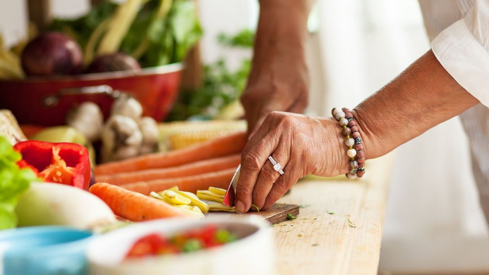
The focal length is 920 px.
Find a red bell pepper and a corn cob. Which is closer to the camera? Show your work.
Red bell pepper: at (56, 161), depth ≈ 83.7 cm
Corn cob: at (197, 132), depth ≈ 122.5 cm
Depths: 83.7 < 122.5
Closer: red bell pepper
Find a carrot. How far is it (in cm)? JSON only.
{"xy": [177, 155], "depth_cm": 114.7}
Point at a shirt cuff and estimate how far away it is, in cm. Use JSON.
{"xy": [475, 68], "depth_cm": 87.9}
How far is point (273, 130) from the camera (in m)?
0.896
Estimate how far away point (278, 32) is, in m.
1.185
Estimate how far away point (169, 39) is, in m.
1.397
